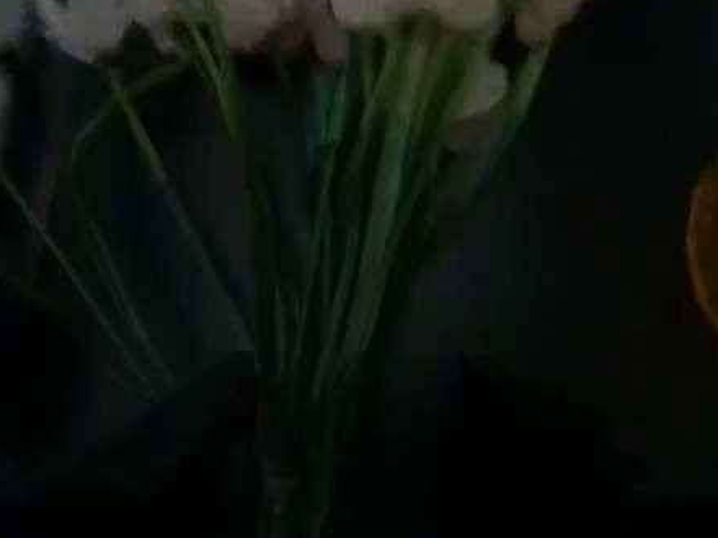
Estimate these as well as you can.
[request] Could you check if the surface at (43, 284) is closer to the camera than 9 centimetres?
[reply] Nope.
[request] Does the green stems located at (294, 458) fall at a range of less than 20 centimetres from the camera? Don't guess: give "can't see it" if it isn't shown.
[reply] Yep.
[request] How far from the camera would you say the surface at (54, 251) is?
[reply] 13.2 centimetres.
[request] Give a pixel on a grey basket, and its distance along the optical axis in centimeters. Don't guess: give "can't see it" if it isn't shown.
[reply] can't see it
